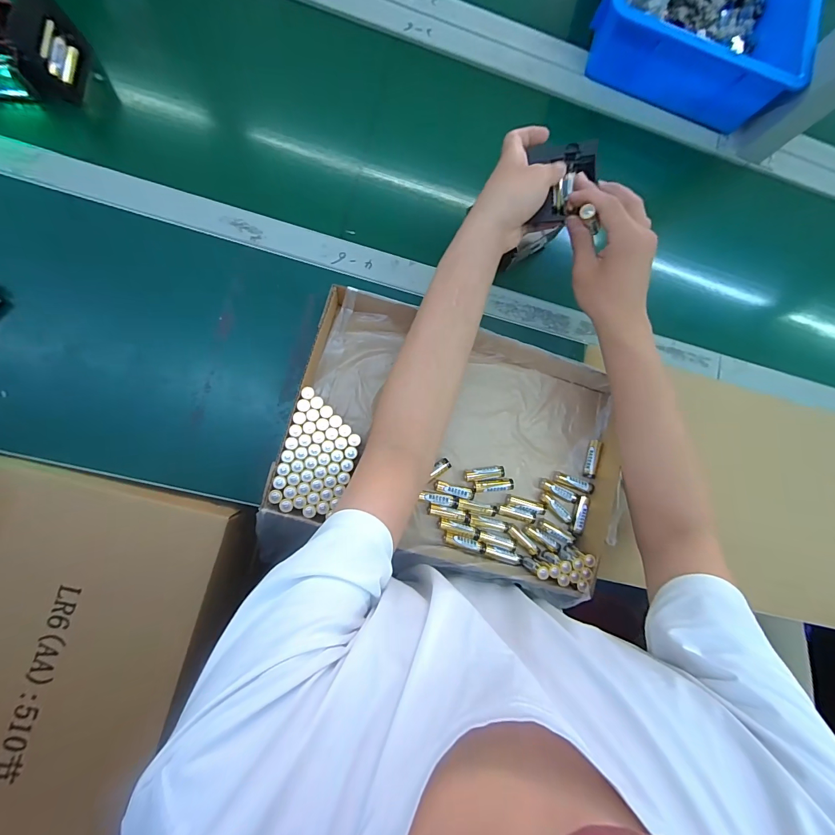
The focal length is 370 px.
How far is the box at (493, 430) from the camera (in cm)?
44.4
